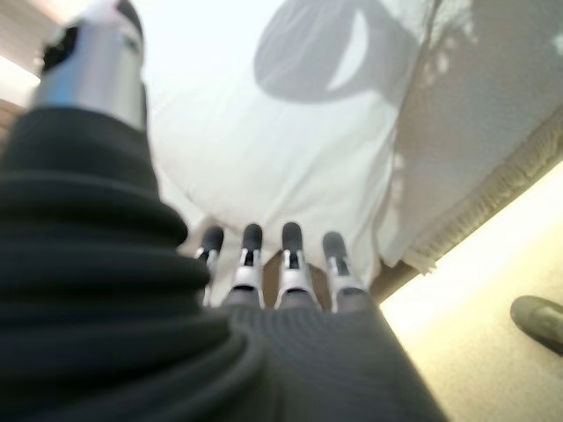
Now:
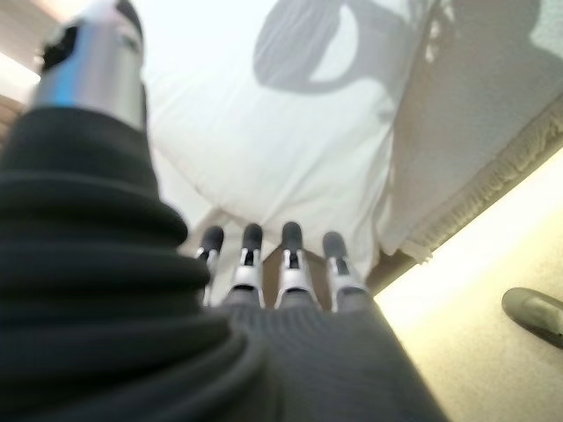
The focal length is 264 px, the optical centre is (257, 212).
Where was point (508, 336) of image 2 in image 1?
[516, 348]
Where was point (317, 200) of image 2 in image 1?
[313, 208]
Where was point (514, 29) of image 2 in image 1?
[521, 26]
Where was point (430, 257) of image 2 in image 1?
[434, 267]
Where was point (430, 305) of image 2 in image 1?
[435, 315]
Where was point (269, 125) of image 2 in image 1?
[263, 129]
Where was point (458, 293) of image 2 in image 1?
[464, 302]
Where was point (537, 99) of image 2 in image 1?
[547, 101]
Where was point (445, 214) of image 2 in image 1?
[450, 222]
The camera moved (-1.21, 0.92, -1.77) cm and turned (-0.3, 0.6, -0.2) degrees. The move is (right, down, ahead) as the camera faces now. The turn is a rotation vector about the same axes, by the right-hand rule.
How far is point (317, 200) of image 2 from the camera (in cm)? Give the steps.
Match in image 1: (313, 208)
Lens distortion: small
Corrected for the turn = (313, 208) rotated by (0.3, -0.6, 0.2) degrees = (310, 207)
Parallax in x = 310 - 317 = -7 px, too small to triangulate
Estimated depth: about 33.8 cm
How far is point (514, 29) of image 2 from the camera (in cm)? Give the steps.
Match in image 1: (521, 26)
Lens distortion: too large to triangulate
Estimated depth: about 30.9 cm
